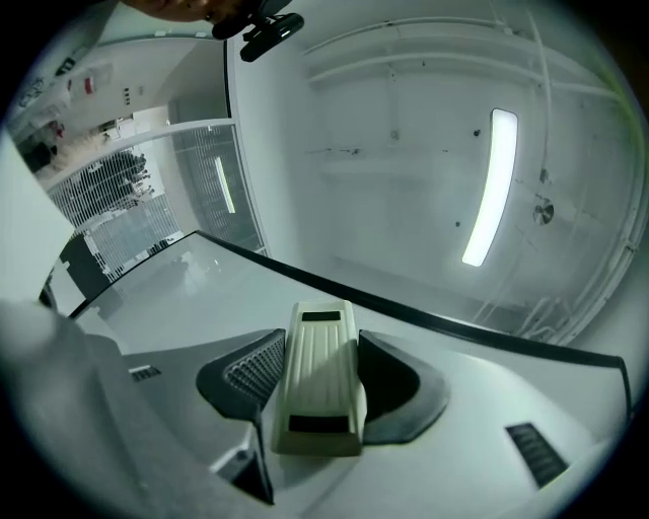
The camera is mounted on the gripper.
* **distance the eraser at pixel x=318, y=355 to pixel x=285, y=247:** 2.0 metres
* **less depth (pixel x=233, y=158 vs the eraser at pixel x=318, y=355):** the eraser at pixel x=318, y=355
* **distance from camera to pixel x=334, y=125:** 1.7 metres
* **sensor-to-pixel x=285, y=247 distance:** 2.0 metres
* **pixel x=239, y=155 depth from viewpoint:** 1.1 metres
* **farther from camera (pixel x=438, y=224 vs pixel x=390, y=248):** pixel x=390, y=248
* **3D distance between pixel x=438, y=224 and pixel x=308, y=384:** 2.3 metres
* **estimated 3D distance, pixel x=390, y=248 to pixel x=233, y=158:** 2.3 metres
